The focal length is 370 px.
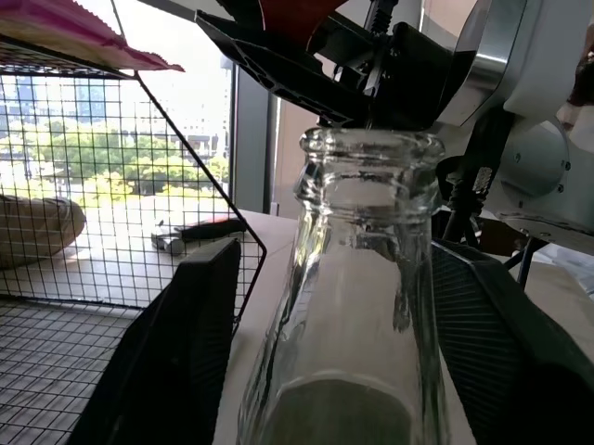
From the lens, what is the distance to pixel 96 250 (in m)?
0.46

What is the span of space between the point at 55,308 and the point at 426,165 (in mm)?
360

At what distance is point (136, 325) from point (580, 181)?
0.25 metres

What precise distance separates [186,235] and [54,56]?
1.113ft

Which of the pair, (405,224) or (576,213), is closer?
(405,224)

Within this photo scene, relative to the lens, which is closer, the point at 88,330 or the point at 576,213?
the point at 576,213

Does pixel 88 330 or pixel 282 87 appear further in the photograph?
pixel 88 330

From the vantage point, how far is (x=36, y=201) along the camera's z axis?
408 millimetres

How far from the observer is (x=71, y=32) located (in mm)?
169

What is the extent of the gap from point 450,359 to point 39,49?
24.1 centimetres

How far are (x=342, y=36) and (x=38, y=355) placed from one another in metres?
0.29

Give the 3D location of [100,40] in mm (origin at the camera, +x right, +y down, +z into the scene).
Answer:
(-99, -92, 181)

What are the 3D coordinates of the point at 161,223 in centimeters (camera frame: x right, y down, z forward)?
(-20.4, -0.1, 54.5)

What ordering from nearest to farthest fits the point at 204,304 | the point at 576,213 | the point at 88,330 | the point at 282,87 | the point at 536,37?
the point at 204,304, the point at 536,37, the point at 282,87, the point at 576,213, the point at 88,330

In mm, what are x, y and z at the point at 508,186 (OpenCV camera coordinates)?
(124, -22, 216)

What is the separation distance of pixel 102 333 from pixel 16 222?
191 millimetres

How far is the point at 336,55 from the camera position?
16.9cm

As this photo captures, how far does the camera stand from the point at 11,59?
22.4 centimetres

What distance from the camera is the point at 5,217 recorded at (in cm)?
37.5

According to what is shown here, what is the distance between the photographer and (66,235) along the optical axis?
44.3 centimetres

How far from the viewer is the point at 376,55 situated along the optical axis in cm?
15.8

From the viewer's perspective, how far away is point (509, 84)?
0.11m

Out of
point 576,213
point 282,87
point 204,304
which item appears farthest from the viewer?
point 576,213
